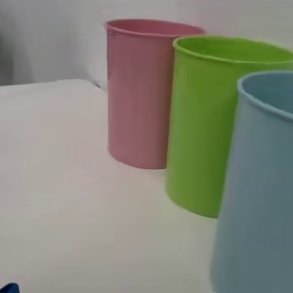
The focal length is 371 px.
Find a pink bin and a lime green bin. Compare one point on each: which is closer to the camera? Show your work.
Pink bin: pixel (142, 94), depth: about 57.2 cm
Lime green bin: pixel (217, 127), depth: about 46.1 cm
Depths: 46.1 < 57.2
Closer: lime green bin
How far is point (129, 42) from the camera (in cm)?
53.9
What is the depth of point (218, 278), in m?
0.401
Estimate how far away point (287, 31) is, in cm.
50.4
